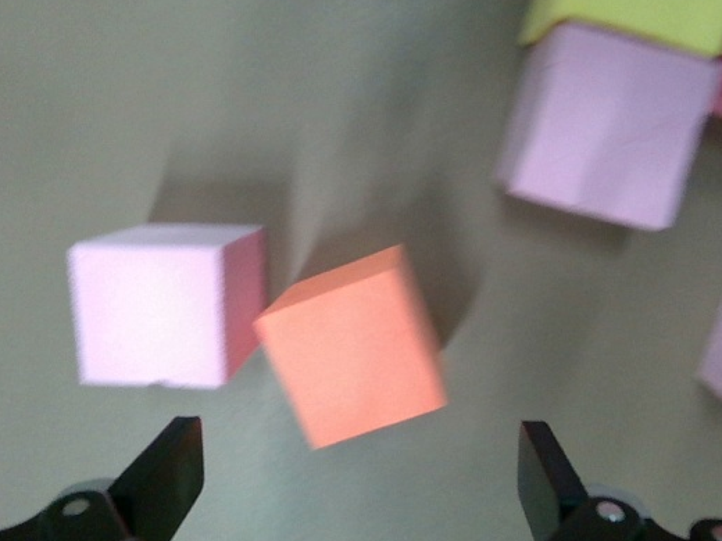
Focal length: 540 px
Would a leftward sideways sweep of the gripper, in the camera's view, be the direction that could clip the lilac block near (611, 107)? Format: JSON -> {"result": "no"}
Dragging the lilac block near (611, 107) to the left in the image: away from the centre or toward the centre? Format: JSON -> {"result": "toward the centre"}
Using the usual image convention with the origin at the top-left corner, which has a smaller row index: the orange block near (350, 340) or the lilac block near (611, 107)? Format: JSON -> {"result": "the lilac block"}
